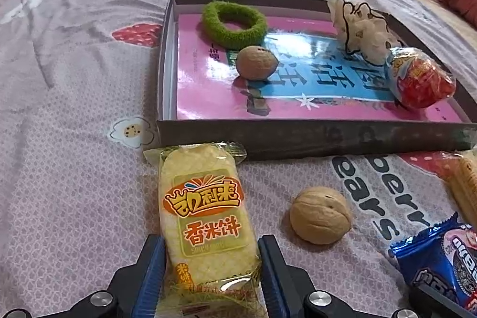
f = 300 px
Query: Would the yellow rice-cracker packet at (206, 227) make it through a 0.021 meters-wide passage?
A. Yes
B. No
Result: B
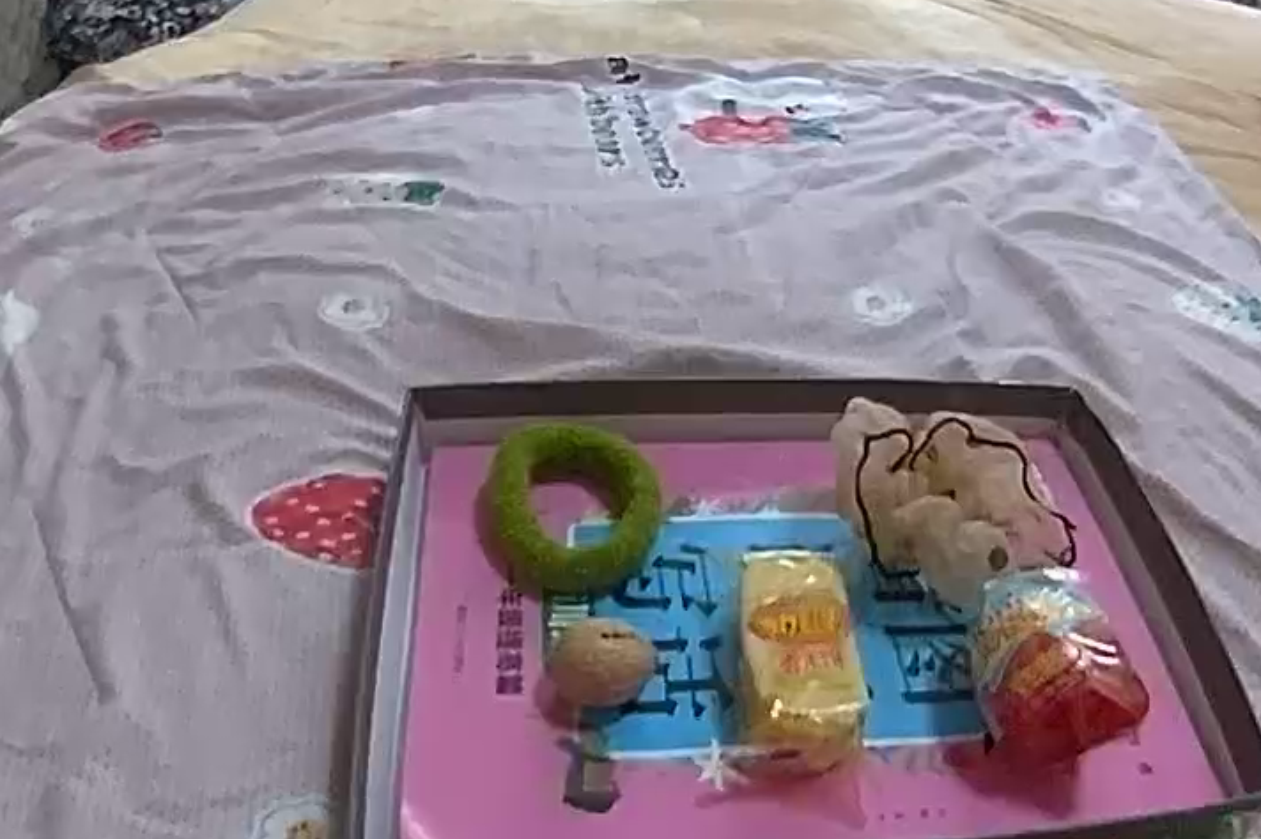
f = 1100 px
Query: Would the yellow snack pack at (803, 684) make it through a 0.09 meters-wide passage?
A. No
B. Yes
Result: B
